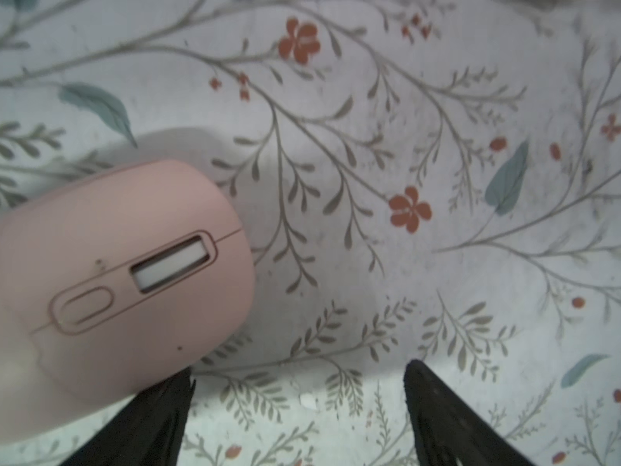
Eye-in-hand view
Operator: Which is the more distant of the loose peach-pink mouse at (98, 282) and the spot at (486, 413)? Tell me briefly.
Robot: I think the spot at (486, 413).
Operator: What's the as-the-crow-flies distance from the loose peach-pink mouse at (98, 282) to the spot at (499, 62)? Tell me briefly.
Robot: Around 16.7 cm.
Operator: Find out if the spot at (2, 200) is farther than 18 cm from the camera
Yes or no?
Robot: no
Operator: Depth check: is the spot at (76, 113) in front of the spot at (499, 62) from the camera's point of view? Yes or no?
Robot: yes
